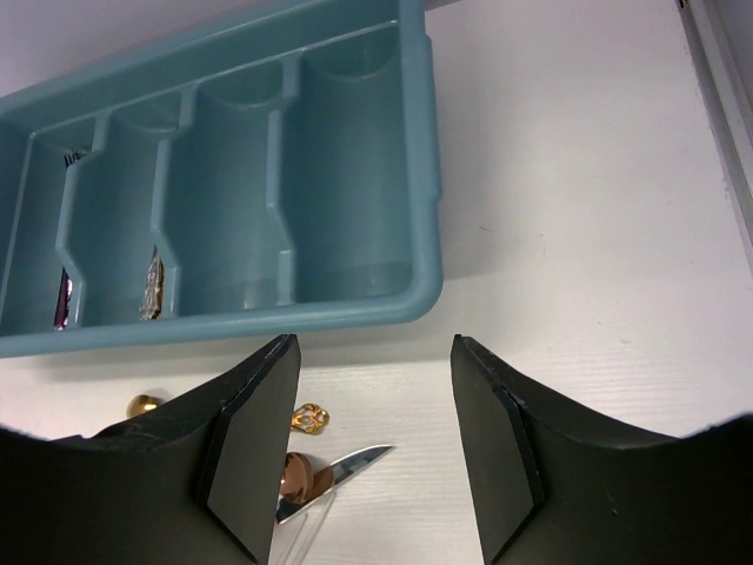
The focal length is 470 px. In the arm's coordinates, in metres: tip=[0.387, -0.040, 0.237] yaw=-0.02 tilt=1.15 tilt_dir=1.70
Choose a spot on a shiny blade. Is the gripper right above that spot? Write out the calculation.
Shiny blade: pixel (346, 467)
Where the gripper would land: (473, 384)
Offset right in the picture ~ -0.107 m
Offset up in the picture ~ -0.065 m
Picture right, in the arm's axes = (cos(yaw), sin(yaw)) = (cos(-0.02), sin(-0.02)) = (1.000, -0.020)
Picture up, in the arm's axes = (-sin(yaw), cos(yaw)) = (0.020, 1.000)
Move = offset right * picture right + offset up * picture up = -0.107 * (1.000, -0.020) + (-0.065) * (0.020, 1.000) = (-0.108, -0.063) m
New position = tip + move = (0.387, -0.040) + (-0.108, -0.063) = (0.279, -0.103) m
Distance to move = sqrt((-0.108)**2 + (-0.063)**2) = 0.125 m
Lined up (within 0.02 m)? 0.125 >= 0.02, so no
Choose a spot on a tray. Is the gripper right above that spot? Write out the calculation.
Tray: pixel (254, 147)
Where the gripper would land: (473, 384)
Offset right in the picture ~ -0.208 m
Offset up in the picture ~ 0.244 m
Picture right, in the arm's axes = (cos(yaw), sin(yaw)) = (cos(-0.02), sin(-0.02)) = (1.000, -0.020)
Picture up, in the arm's axes = (-sin(yaw), cos(yaw)) = (0.020, 1.000)
Move = offset right * picture right + offset up * picture up = -0.208 * (1.000, -0.020) + 0.244 * (0.020, 1.000) = (-0.203, 0.248) m
New position = tip + move = (0.387, -0.040) + (-0.203, 0.248) = (0.184, 0.208) m
Distance to move = sqrt((-0.203)**2 + 0.248**2) = 0.320 m
Lined up (within 0.02 m)? 0.320 >= 0.02, so no
